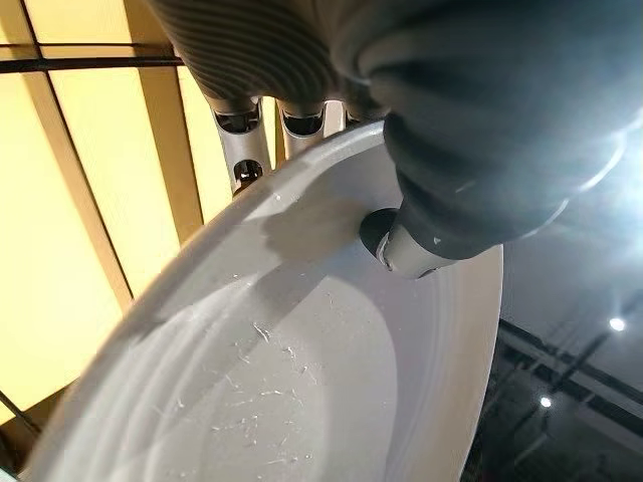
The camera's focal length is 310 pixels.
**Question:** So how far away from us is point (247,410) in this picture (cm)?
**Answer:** Maybe 11.4 cm.

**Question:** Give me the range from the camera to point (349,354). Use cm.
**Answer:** Somewhere near 15.6 cm.

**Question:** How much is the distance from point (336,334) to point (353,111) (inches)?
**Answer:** Around 3.8 in.

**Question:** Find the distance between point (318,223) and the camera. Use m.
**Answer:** Looks like 0.103 m.

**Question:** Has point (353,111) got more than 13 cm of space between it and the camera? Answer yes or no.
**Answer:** no

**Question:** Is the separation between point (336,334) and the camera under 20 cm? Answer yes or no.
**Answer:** yes

